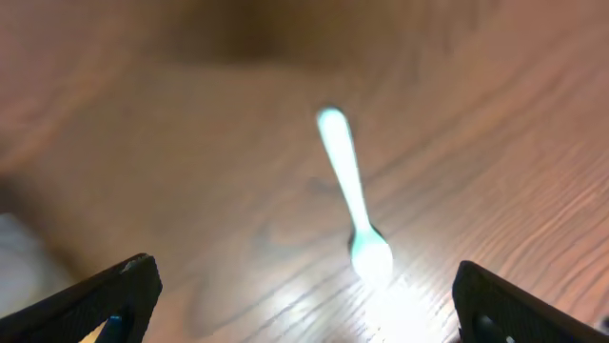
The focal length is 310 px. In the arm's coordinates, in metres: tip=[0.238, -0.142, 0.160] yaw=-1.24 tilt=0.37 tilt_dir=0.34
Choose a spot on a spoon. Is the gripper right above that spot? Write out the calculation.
Spoon: pixel (352, 191)
Where the gripper would land: (303, 199)
Offset right in the picture: about 0.042 m
Offset up in the picture: about 0.008 m
Picture right, in the arm's axes = (cos(yaw), sin(yaw)) = (cos(-1.24), sin(-1.24)) = (0.325, -0.946)
Picture up, in the arm's axes = (-sin(yaw), cos(yaw)) = (0.946, 0.325)
Move = offset right * picture right + offset up * picture up = 0.042 * (0.325, -0.946) + 0.008 * (0.946, 0.325) = (0.021, -0.037) m
New position = tip + move = (0.238, -0.142) + (0.021, -0.037) = (0.259, -0.179) m
Length of the move = sqrt(0.021^2 + (-0.037)^2) = 0.043 m
Lined up (within 0.02 m)? 0.043 >= 0.02, so no
